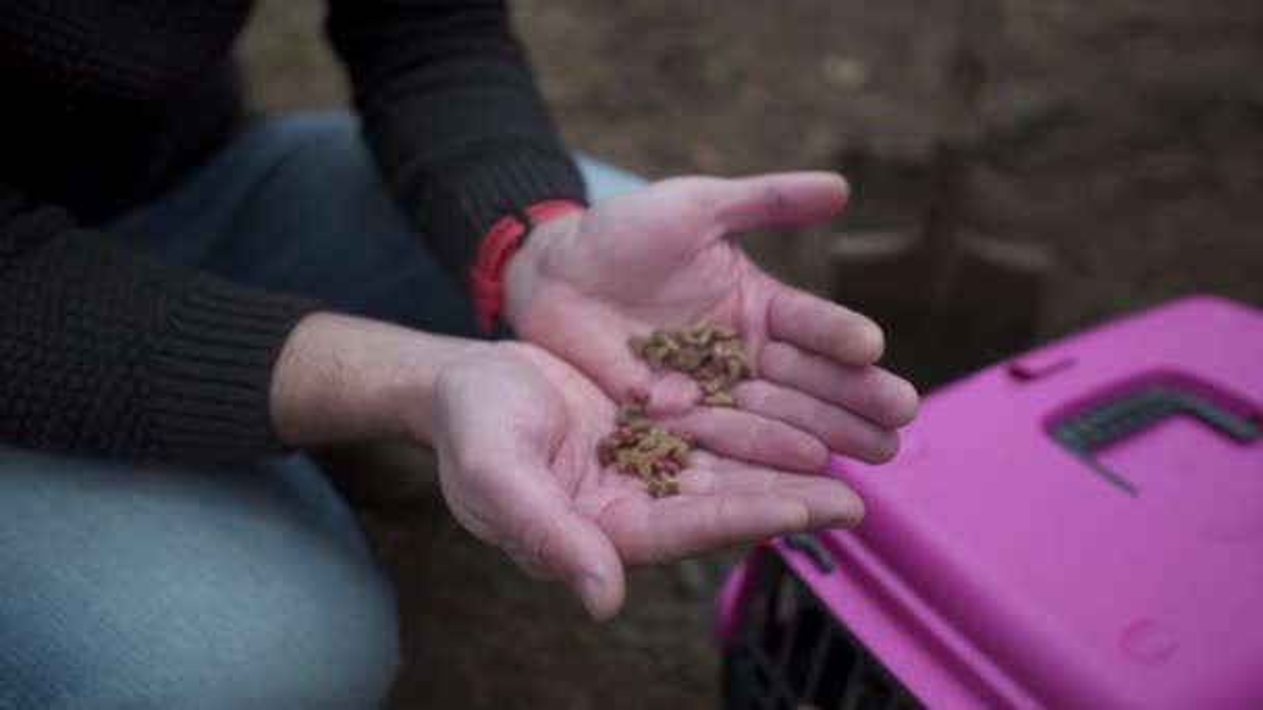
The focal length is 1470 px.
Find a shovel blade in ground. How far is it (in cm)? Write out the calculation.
Location: (942, 299)
Opposite edges: (825, 283), (1039, 314)
Apparent span = sqrt((1039 - 825)**2 + (314 - 283)**2) = 216 px
True span ~ 20.0 cm
Distance = focal length * true span / apparent span = 1470 * 20.0 / 216 = 136.1 cm
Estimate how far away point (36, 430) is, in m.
0.79
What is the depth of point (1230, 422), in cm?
84.1
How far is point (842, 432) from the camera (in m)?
0.75
